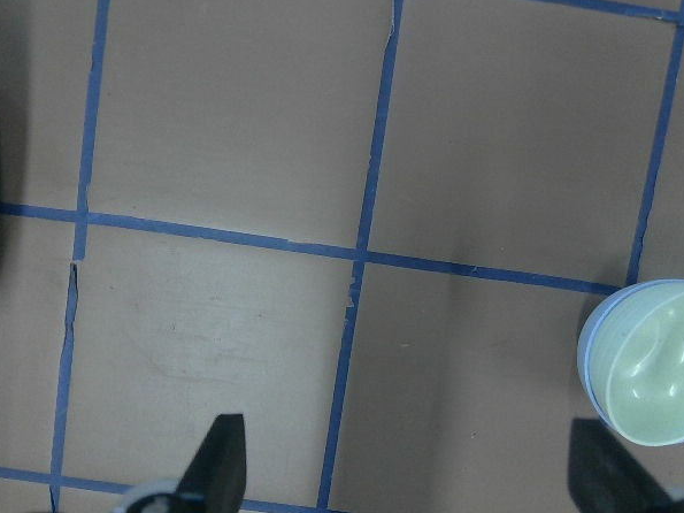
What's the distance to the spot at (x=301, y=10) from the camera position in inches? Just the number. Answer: 17.7
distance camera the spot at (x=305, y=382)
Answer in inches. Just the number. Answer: 18.9
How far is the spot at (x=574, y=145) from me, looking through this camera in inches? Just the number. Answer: 18.2
